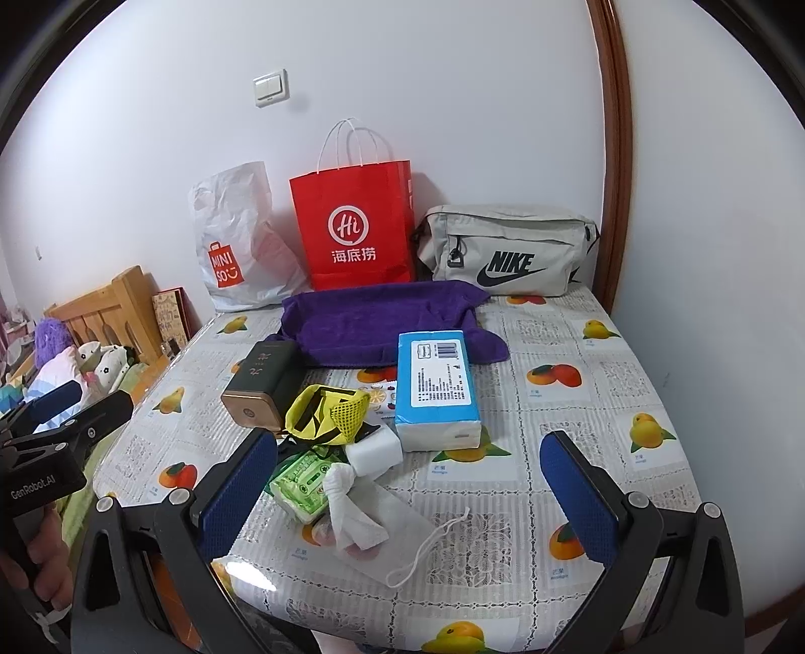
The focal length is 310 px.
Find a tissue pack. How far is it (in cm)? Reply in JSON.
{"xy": [437, 409], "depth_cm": 31.7}
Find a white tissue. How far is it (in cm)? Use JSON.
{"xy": [373, 455], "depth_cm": 28.6}
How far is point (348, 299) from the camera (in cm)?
61.8
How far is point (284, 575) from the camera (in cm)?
21.6
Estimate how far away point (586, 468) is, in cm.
7.8
